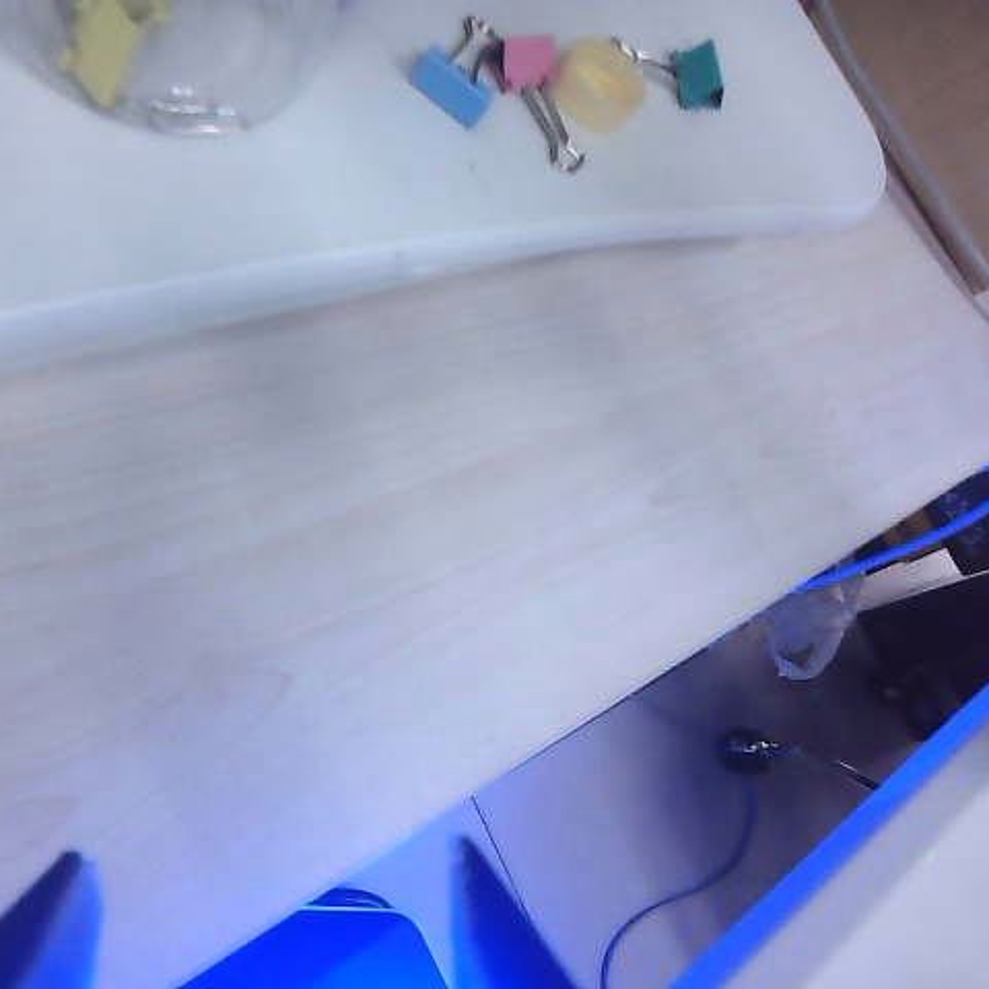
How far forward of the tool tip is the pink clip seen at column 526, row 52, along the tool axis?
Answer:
11.4 inches
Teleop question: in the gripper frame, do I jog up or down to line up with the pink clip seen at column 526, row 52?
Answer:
up
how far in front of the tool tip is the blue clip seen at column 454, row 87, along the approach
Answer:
10.2 inches
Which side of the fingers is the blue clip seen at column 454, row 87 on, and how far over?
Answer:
1.4 inches to the right
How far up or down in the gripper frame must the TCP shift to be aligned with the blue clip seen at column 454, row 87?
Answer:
1.9 inches up
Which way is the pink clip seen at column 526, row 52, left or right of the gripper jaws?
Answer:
right
